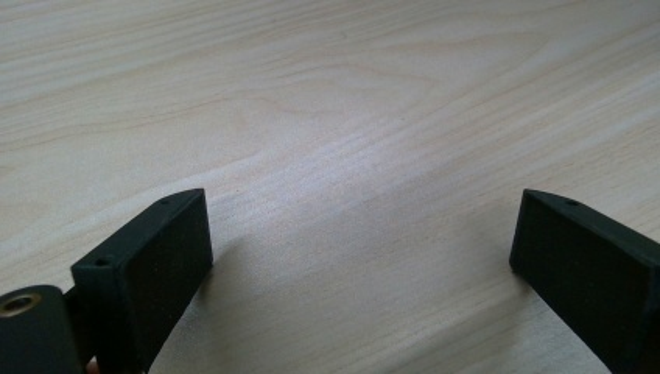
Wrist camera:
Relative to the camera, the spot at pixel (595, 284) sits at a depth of 7.4 centimetres.
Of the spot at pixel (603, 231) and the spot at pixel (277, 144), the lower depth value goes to the spot at pixel (603, 231).
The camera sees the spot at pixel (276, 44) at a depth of 18.5 centimetres.
